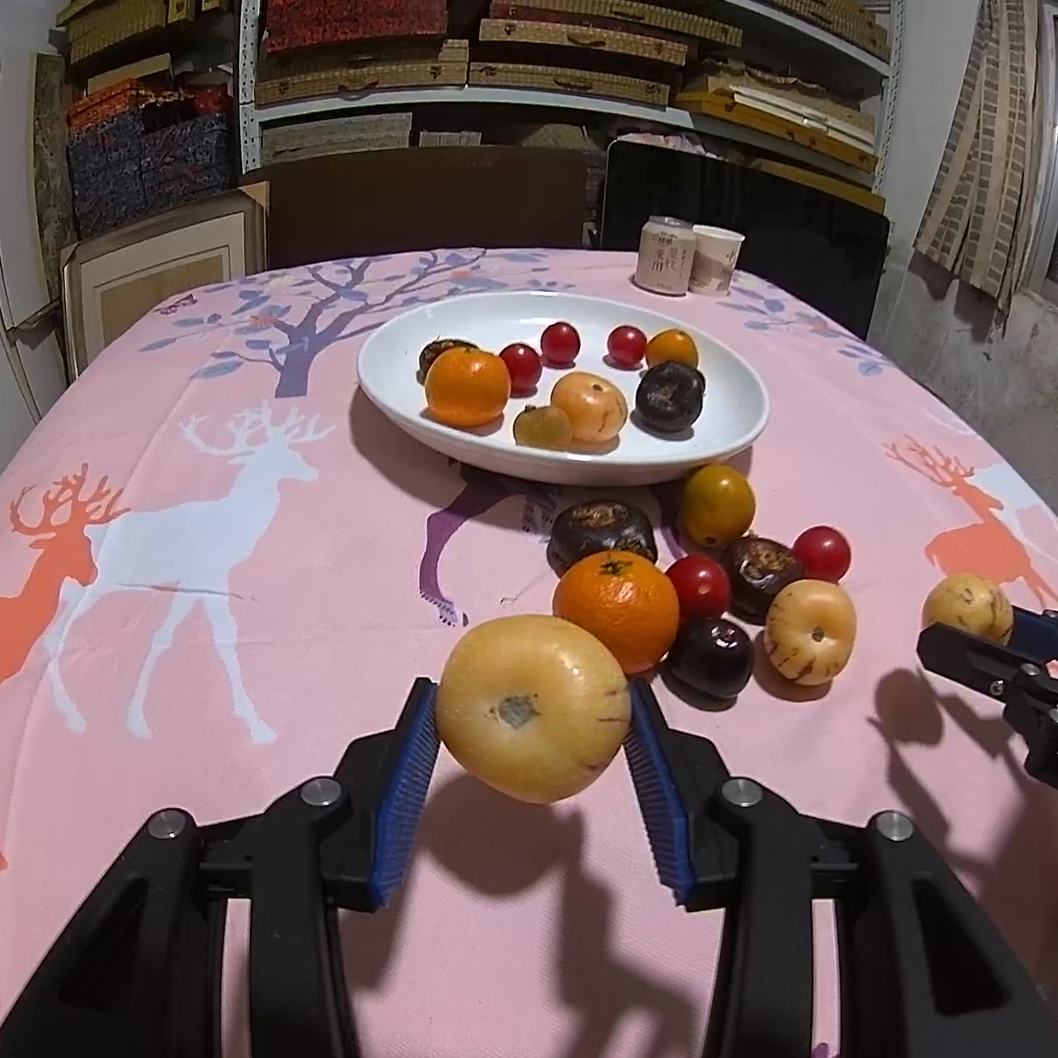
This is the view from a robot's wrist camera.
Input: Quick check: width of the pale yellow fruit at (535, 708)?
Output: 1.7 inches
Input: Okay, the pale yellow fruit at (535, 708) versus the small brownish-yellow fruit at (968, 603): which one's closer to the camera?
Output: The pale yellow fruit
Input: Depth estimate for the white plate, please.
Output: 15.2 inches
